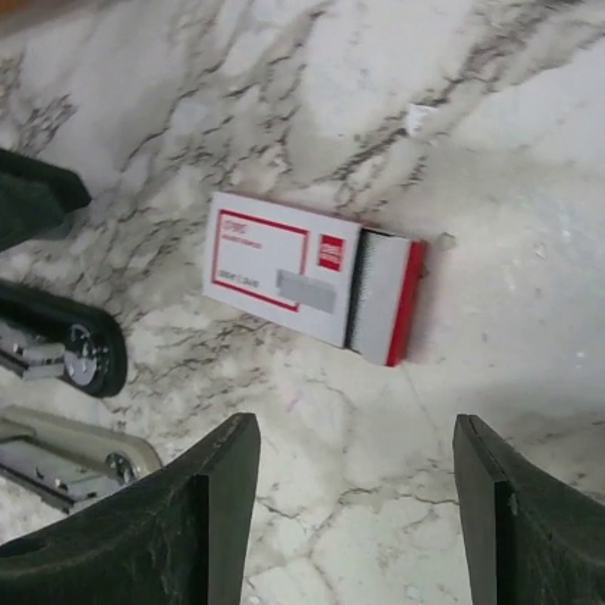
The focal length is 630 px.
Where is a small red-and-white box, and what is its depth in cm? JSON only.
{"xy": [320, 274], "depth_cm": 19.6}
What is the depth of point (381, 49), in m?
0.185
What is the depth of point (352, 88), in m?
0.193
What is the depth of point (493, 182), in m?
0.169
